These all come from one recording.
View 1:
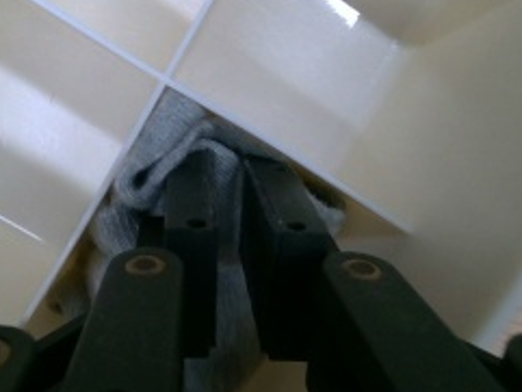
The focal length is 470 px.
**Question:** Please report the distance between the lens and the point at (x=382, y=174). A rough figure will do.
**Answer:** 5 inches

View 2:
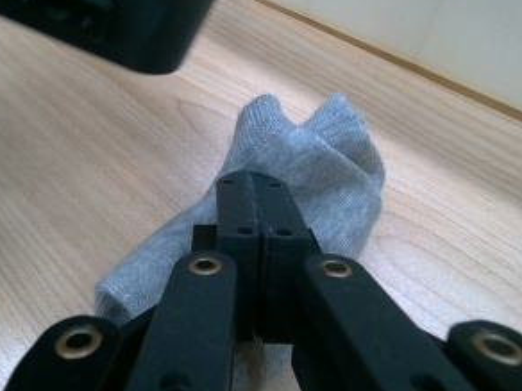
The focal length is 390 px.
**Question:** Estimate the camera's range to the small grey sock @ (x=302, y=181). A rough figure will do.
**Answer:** 4 inches

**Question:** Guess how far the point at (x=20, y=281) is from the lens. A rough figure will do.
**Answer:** 5 inches

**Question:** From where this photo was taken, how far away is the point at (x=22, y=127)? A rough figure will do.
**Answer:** 6 inches

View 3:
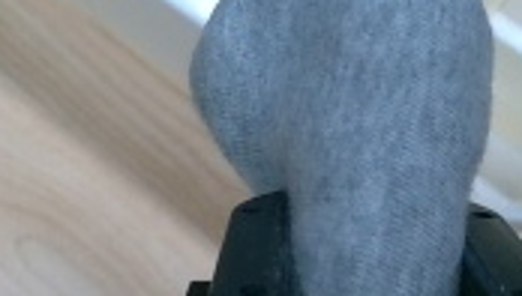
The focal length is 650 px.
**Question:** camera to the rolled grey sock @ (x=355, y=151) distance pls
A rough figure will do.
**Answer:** 3 inches

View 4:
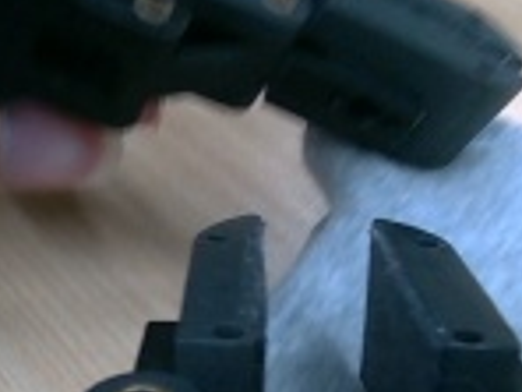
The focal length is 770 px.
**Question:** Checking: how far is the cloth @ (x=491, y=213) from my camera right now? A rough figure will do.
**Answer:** 5 inches

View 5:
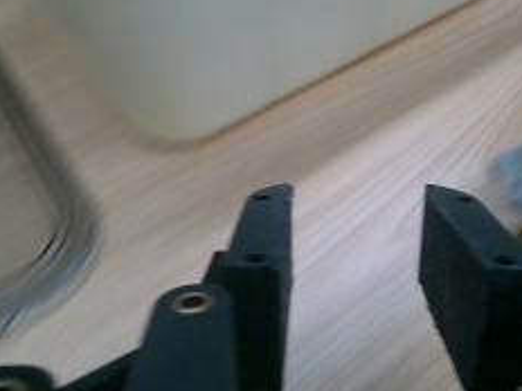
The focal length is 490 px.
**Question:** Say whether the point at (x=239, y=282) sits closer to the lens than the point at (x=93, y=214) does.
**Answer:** yep

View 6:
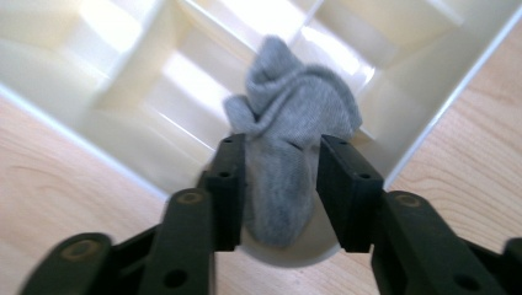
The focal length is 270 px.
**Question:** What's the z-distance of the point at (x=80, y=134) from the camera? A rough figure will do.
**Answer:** 4 inches

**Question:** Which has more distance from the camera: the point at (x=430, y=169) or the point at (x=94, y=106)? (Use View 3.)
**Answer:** the point at (x=94, y=106)

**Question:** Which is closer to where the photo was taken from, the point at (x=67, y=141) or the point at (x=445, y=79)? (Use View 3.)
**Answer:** the point at (x=445, y=79)

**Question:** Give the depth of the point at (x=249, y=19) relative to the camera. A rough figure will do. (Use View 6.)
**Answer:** 6 inches

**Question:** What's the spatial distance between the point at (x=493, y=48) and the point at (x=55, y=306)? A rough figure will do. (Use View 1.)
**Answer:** 5 inches

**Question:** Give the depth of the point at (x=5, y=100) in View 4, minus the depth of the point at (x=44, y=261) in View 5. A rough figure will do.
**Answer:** -2 inches

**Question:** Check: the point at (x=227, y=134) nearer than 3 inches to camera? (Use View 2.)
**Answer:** nope

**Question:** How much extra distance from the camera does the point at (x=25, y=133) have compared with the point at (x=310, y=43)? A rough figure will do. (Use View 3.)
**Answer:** 6 inches

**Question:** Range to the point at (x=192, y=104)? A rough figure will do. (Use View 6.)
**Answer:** 7 inches

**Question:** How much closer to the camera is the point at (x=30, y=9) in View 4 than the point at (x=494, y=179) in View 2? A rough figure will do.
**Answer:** 2 inches

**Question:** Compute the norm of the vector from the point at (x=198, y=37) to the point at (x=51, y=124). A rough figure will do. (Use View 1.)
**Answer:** 2 inches

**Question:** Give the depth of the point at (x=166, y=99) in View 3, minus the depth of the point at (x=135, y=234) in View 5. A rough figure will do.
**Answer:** 3 inches

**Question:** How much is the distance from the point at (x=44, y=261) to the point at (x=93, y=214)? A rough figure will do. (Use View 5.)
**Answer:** 1 inch

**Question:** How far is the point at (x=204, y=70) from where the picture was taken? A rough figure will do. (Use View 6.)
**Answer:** 6 inches

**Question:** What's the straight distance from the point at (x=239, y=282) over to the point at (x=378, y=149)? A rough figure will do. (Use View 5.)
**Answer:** 5 inches

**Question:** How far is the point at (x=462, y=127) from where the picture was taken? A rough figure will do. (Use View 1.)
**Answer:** 4 inches

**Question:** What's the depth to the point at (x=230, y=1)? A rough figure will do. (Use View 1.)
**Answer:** 5 inches

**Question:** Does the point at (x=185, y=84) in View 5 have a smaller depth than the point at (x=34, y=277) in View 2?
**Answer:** nope

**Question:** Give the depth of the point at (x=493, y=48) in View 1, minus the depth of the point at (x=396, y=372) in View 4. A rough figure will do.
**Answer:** 1 inch

